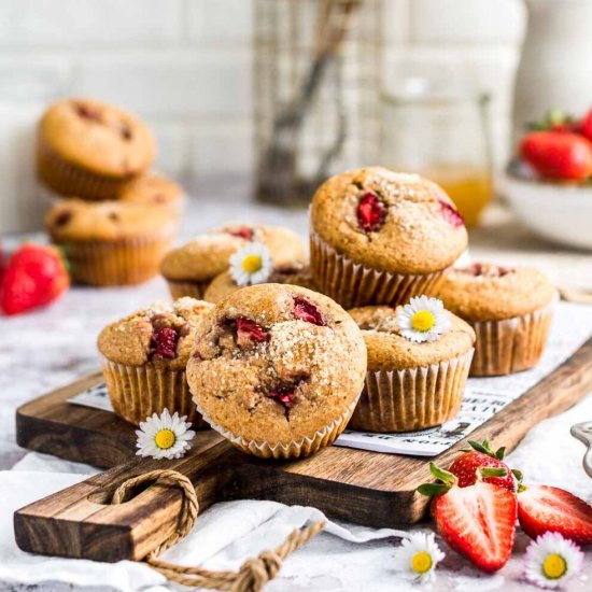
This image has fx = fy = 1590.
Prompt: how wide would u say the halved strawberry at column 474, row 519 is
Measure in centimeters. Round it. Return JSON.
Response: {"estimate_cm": 3}

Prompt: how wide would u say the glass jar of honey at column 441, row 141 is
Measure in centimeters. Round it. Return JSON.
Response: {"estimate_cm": 8}

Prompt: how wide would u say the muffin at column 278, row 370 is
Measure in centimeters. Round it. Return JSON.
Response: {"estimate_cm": 7}

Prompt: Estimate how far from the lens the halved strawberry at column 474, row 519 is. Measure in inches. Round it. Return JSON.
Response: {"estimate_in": 23}

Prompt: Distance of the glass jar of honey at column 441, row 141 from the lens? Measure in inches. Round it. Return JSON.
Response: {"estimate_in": 44}

